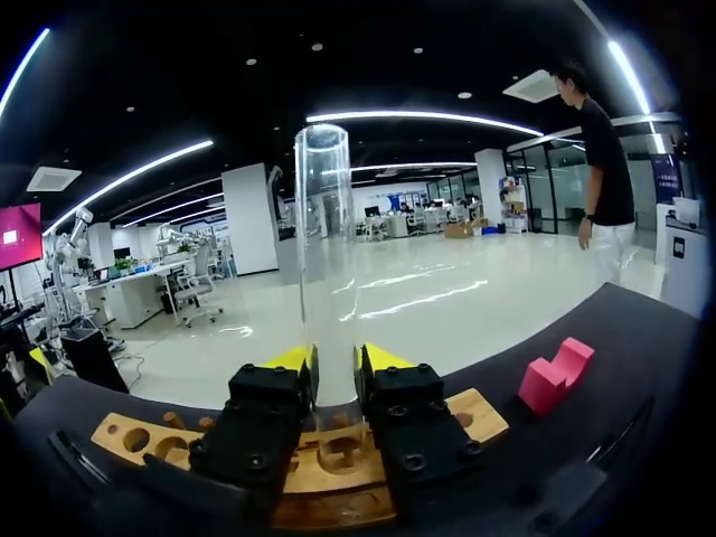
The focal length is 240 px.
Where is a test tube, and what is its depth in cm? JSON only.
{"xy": [324, 196], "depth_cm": 8.6}
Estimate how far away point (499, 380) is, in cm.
18.3
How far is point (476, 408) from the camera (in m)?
0.085
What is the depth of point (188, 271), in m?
2.816
